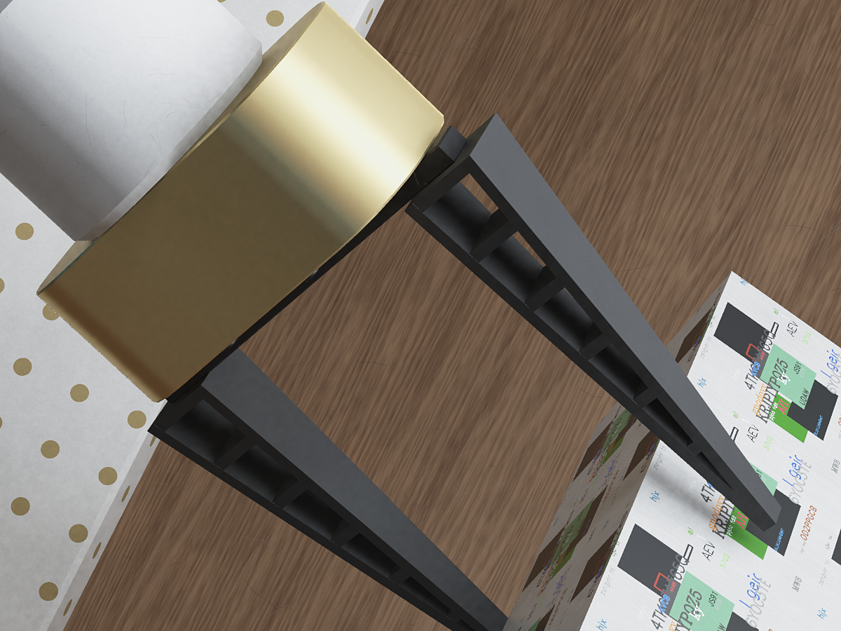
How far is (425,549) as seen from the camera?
72.6 cm

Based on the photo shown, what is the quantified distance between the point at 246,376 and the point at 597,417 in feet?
3.635

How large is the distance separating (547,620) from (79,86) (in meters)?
0.177

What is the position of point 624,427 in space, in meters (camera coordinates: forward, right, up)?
(0.759, 0.057, -0.032)

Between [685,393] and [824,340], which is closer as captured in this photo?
[685,393]

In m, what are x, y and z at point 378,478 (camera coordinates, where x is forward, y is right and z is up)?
(1.795, -0.028, -0.109)

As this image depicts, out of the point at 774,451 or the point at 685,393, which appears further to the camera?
the point at 774,451

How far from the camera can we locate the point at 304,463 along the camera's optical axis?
71.2cm

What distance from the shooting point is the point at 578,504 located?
0.747 metres

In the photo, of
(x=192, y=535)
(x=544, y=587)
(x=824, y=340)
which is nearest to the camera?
(x=544, y=587)

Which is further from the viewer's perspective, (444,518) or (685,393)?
(444,518)

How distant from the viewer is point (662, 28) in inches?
74.53

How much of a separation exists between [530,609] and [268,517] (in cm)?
108.6

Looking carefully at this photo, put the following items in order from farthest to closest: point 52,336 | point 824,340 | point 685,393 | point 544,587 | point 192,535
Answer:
point 192,535 → point 52,336 → point 824,340 → point 544,587 → point 685,393

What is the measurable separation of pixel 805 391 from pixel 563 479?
1.059m

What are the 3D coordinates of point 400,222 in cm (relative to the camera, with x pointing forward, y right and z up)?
(184.8, -1.4, 6.4)

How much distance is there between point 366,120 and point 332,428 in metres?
1.170

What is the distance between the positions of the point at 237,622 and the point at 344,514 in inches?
41.93

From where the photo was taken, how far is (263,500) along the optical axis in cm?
72.0

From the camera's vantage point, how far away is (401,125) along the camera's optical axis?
649 millimetres

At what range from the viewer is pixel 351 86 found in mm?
644

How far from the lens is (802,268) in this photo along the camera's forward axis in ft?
6.047

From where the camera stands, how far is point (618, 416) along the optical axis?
30.74 inches
